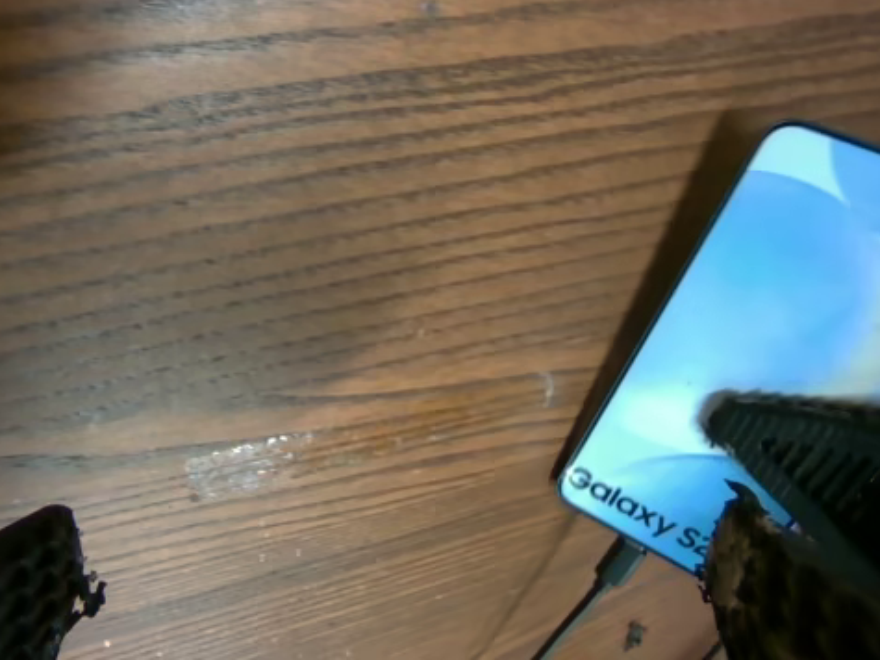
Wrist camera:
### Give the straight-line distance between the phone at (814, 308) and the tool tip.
17.3 centimetres

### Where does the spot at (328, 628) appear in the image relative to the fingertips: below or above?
below

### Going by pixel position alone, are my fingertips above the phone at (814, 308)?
no

